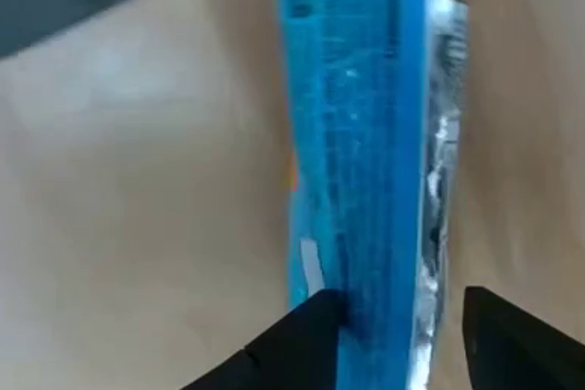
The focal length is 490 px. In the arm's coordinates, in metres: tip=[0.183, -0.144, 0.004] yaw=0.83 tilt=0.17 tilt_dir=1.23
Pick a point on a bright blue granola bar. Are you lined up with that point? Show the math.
Bright blue granola bar: at (357, 132)
Spot straight below the gripper: (405, 313)
Gap right in the image ≈ -0.010 m
Gap up in the image ≈ 0.039 m
Image right, in the arm's axes = (cos(yaw), sin(yaw)) = (cos(0.83), sin(0.83)) = (0.675, 0.738)
Image up, in the arm's axes = (-sin(yaw), cos(yaw)) = (-0.738, 0.675)
Move = gap right × image right + gap up × image up = -0.010 × (0.675, 0.738) + 0.039 × (-0.738, 0.675) = (-0.036, 0.019) m
Target = tip + move = (0.183, -0.144) + (-0.036, 0.019) = (0.147, -0.125) m
Distance to move = √((-0.036)² + 0.019²) = 0.041 m
Lined up (within 0.02 m)? 0.041 ≥ 0.02, so no
